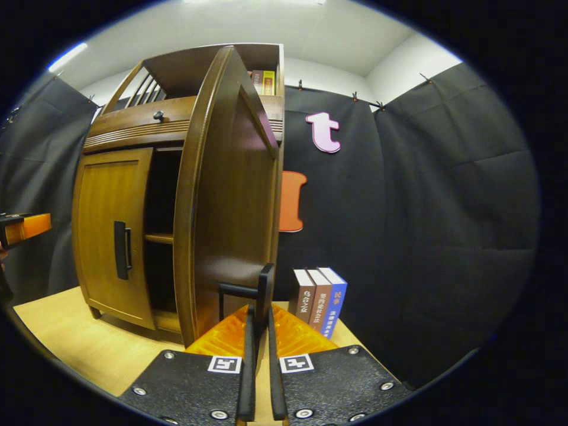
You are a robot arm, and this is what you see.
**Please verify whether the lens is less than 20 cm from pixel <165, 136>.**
no

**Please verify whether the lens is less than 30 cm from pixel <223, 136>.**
yes

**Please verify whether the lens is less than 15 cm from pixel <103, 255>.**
no

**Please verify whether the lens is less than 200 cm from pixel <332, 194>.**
yes

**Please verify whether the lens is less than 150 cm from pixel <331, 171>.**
yes

